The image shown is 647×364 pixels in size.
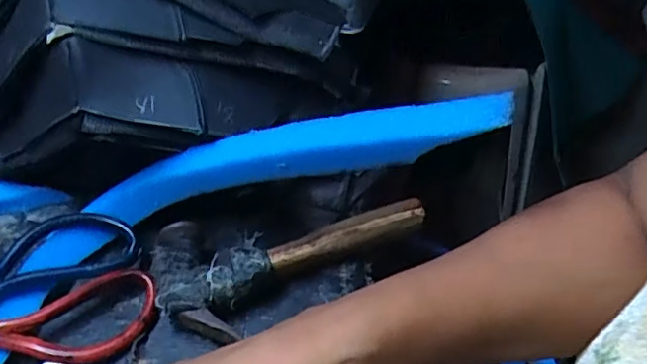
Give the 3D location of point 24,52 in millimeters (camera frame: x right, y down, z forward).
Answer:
(-187, -81, 359)

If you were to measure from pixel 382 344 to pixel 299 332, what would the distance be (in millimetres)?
35

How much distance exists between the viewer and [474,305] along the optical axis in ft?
0.886

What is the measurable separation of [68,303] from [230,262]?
0.345ft

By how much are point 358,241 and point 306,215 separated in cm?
4.7

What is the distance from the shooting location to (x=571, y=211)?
1.010ft

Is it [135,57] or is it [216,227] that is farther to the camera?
[216,227]

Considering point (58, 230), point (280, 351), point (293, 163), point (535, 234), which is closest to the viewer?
point (280, 351)

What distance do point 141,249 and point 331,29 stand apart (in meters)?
0.203

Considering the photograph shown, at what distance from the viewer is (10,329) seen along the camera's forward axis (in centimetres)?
34.5

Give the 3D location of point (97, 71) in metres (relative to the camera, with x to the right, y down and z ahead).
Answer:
(-0.138, -0.067, 0.352)

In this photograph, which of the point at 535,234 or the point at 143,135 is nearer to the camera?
the point at 535,234

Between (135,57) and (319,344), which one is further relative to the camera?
(135,57)

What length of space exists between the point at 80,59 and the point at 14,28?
69mm

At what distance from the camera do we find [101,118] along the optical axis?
35.5 cm

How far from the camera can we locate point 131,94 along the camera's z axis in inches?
14.09

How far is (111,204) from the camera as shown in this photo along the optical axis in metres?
0.408

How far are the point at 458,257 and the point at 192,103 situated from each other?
0.186m

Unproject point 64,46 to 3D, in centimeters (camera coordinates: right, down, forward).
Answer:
(-15.5, -8.1, 34.6)

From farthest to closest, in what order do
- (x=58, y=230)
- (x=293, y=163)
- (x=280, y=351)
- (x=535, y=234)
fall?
1. (x=58, y=230)
2. (x=293, y=163)
3. (x=535, y=234)
4. (x=280, y=351)

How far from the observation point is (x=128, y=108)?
0.356m

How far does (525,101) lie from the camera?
995 millimetres

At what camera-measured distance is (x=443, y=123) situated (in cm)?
29.7
